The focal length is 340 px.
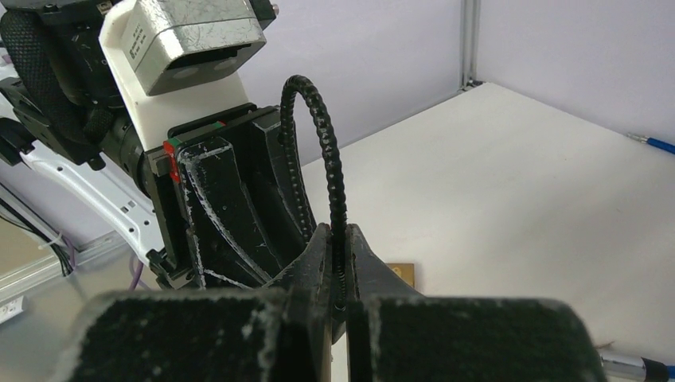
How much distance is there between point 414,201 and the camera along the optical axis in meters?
0.610

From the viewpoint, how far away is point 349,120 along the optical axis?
0.840 meters

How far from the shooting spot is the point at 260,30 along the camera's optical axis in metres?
0.131

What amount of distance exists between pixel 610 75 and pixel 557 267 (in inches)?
15.76

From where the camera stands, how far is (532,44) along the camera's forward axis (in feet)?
2.377

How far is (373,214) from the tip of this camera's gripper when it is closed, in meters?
0.462

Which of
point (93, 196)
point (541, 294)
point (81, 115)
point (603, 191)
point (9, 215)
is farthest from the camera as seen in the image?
point (9, 215)

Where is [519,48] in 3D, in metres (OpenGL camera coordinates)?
(0.398, 0.319, -0.755)

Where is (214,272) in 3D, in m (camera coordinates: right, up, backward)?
(-0.068, -0.044, -0.186)

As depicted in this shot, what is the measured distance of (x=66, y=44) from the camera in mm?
164

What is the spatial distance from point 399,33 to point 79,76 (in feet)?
2.364

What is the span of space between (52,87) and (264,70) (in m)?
0.535

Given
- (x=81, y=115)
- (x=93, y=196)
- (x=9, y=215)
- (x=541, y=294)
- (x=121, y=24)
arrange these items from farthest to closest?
1. (x=9, y=215)
2. (x=541, y=294)
3. (x=93, y=196)
4. (x=81, y=115)
5. (x=121, y=24)

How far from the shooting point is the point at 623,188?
0.545 metres

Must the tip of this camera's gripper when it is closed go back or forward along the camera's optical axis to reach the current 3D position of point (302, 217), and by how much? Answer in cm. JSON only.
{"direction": "forward", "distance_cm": 3.4}

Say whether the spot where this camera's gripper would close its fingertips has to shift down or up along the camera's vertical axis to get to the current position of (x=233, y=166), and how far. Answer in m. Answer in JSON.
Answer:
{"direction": "up", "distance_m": 0.029}

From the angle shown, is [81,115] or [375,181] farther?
[375,181]

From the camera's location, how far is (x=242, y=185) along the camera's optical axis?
0.159 metres

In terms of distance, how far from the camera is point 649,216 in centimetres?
50.0

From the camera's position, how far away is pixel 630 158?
58.7 centimetres

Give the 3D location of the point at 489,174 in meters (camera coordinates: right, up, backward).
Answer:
(0.271, 0.030, -0.623)

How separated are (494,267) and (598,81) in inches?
17.43

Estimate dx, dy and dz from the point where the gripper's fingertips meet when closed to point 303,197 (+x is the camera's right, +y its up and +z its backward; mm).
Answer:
(-19, 14, -35)

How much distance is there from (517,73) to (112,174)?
2.715 ft

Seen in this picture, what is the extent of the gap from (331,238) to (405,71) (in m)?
0.792

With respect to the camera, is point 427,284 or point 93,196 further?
point 427,284

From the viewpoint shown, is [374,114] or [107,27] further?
[374,114]
